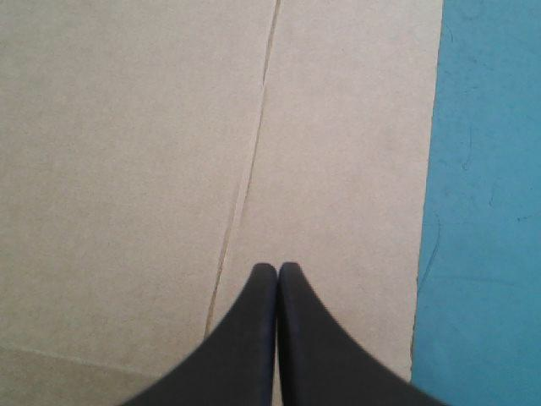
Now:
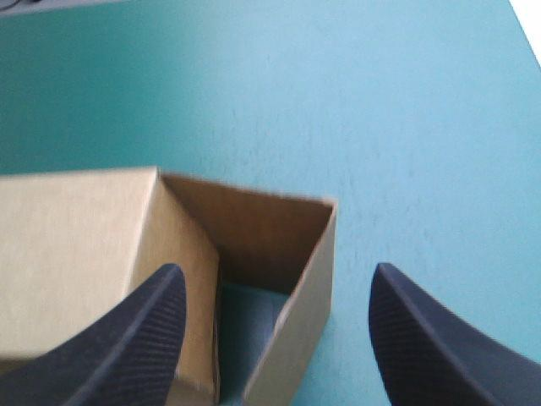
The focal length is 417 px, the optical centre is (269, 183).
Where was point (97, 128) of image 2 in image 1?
out of view
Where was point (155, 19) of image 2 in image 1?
out of view
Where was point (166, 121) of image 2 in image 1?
out of view
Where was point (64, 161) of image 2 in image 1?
out of view
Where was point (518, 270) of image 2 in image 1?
out of view
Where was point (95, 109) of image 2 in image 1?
out of view
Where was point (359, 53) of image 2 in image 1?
out of view
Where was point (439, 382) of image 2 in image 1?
on the gripper
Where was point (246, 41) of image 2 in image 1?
out of view
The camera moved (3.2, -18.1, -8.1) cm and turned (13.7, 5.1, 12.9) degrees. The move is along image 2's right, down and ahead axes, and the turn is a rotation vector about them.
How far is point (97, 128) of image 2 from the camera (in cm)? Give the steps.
Match in image 1: out of view, so can't triangulate
Estimated depth ≈ 49.7 cm
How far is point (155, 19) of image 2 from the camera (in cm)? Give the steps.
Match in image 1: out of view, so can't triangulate
Estimated depth ≈ 58.1 cm
